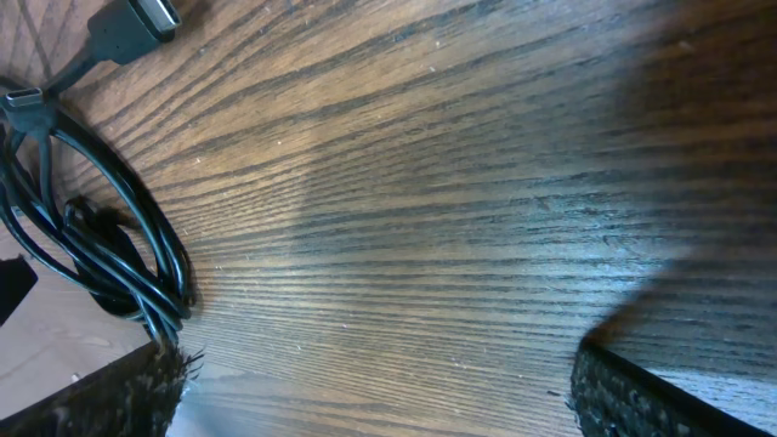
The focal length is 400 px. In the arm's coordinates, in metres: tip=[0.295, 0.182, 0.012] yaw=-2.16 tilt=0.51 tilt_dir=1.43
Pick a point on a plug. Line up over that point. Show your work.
Plug: at (134, 24)
Going straight down, the gripper lands at: (424, 292)
Gap right in the image ≈ -0.081 m
Gap up in the image ≈ 0.064 m
Image right, in the arm's axes = (cos(yaw), sin(yaw)) = (cos(-2.16), sin(-2.16)) = (-0.556, -0.831)
Image up, in the arm's axes = (-sin(yaw), cos(yaw)) = (0.831, -0.556)
Move = gap right × image right + gap up × image up = -0.081 × (-0.556, -0.831) + 0.064 × (0.831, -0.556) = (0.098, 0.032) m
New position = tip + move = (0.295, 0.182) + (0.098, 0.032) = (0.393, 0.214) m
Length of the move = √(0.098² + 0.032²) = 0.103 m
Lined up already (within 0.02 m)? 0.103 ≥ 0.02, so no
